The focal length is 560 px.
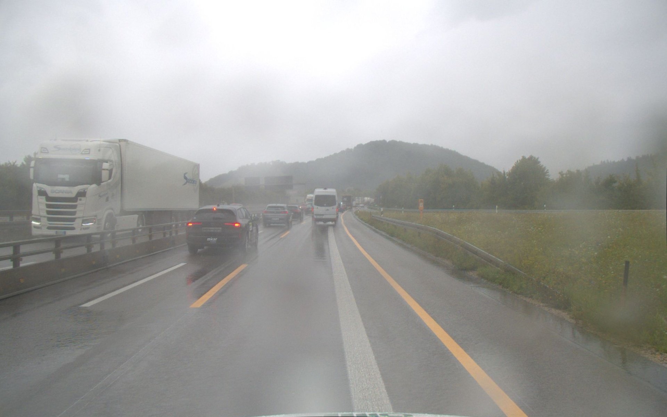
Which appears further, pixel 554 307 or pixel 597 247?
pixel 597 247

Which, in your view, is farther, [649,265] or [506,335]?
[649,265]

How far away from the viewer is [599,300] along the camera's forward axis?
27.4 feet

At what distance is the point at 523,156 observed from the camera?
248 ft

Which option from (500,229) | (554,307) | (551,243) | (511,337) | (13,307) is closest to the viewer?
(511,337)

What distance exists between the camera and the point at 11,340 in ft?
30.4

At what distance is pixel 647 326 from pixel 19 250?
1013 cm

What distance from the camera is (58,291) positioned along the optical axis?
1060cm

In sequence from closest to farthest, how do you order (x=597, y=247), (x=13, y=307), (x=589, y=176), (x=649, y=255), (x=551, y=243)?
(x=13, y=307) < (x=649, y=255) < (x=597, y=247) < (x=551, y=243) < (x=589, y=176)

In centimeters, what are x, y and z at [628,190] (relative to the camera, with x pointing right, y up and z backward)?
(2975, 146, -5757)

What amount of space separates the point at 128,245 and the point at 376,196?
41997 millimetres

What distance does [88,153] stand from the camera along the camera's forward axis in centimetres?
2208

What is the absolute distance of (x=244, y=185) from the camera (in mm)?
16139

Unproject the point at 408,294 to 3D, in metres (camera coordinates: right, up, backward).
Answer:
(1.19, -1.46, -9.61)

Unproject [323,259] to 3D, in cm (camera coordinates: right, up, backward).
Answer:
(-107, -369, -4011)

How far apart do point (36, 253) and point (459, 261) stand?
9.40 meters

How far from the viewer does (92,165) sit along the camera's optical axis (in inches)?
872

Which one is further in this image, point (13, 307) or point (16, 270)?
point (16, 270)

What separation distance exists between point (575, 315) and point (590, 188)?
191 ft

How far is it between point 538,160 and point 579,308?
71717 millimetres

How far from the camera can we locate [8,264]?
9291mm

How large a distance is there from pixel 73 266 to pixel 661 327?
10.6m

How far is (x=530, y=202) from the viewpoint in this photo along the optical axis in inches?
2782
